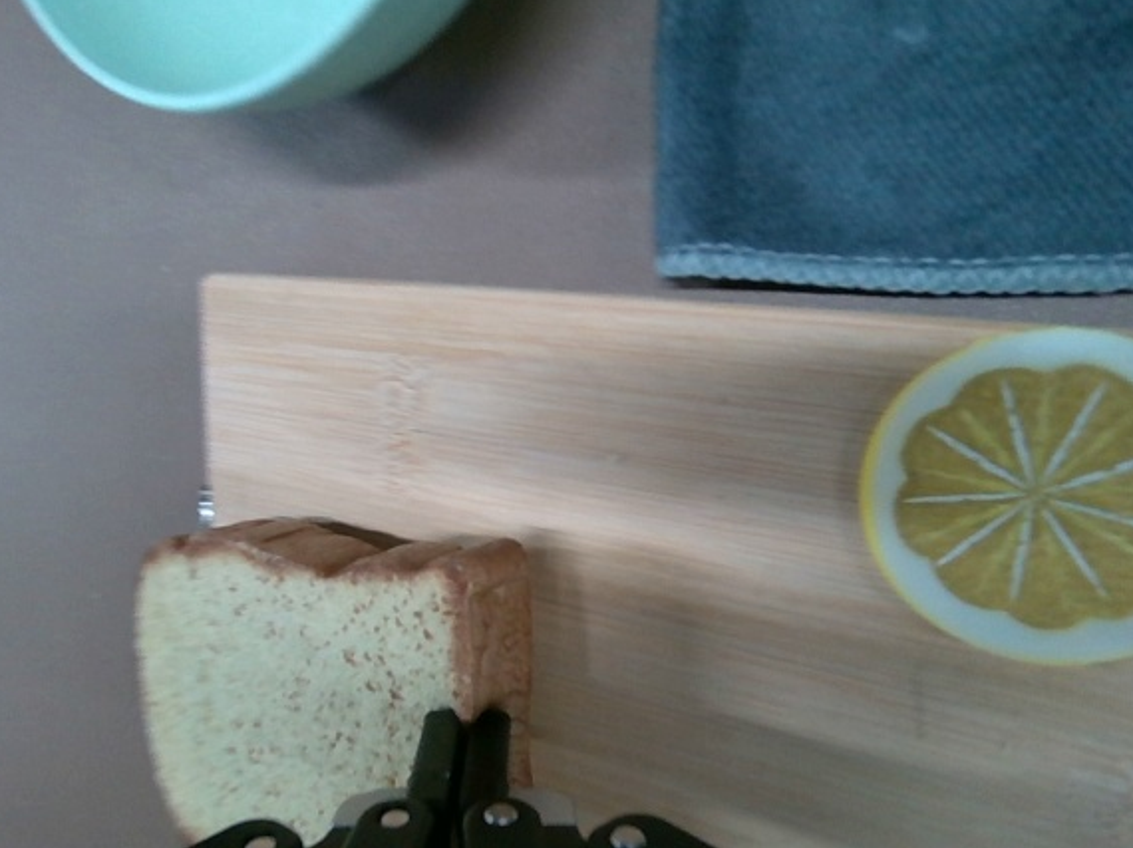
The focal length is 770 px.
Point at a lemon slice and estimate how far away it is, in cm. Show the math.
Location: (1006, 467)
Endpoints: (1005, 336), (1005, 654)
Size in the image = 654 - 336 = 318 px
Actual size ~ 5.7 cm
Depth = focal length * actual size / size in the image = 770 * 5.7 / 318 = 13.8 cm
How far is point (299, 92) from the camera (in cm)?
14.7
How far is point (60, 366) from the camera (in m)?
0.27
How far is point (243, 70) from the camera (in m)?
0.17
